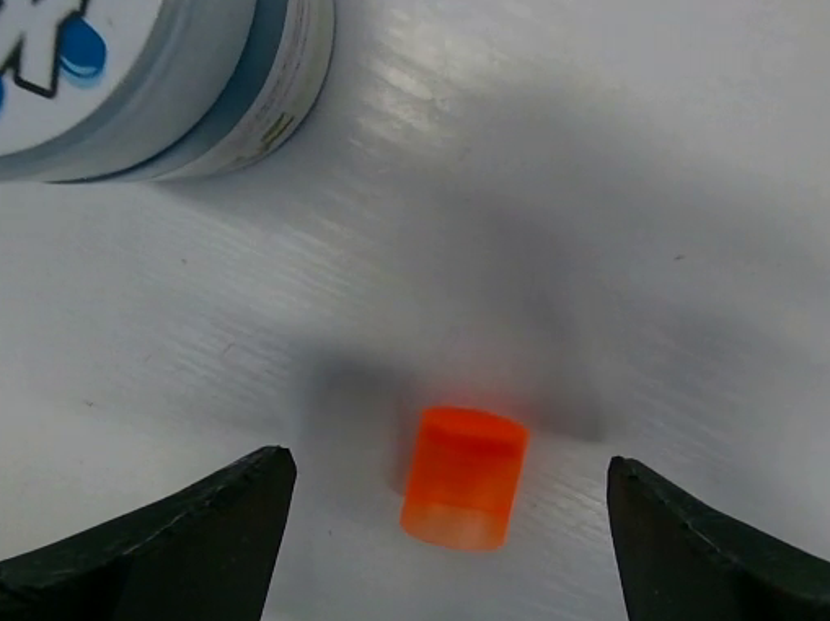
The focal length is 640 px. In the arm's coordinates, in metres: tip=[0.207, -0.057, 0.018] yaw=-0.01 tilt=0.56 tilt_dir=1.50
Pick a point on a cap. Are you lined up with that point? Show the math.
Cap: at (468, 453)
Going straight down, the gripper lands at: (445, 465)
Error right in the image: about 0.005 m
Error up in the image: about 0.003 m
Image right, in the arm's axes = (cos(yaw), sin(yaw)) = (cos(-0.01), sin(-0.01)) = (1.000, -0.010)
Image up, in the arm's axes = (-sin(yaw), cos(yaw)) = (0.010, 1.000)
Move = error right * image right + error up * image up = 0.005 * (1.000, -0.010) + 0.003 * (0.010, 1.000) = (0.005, 0.003) m
Goal = tip + move = (0.207, -0.057) + (0.005, 0.003) = (0.212, -0.054) m
Distance to move = sqrt(0.005^2 + 0.003^2) = 0.006 m
Lined up (within 0.02 m)? 0.006 < 0.02, so yes
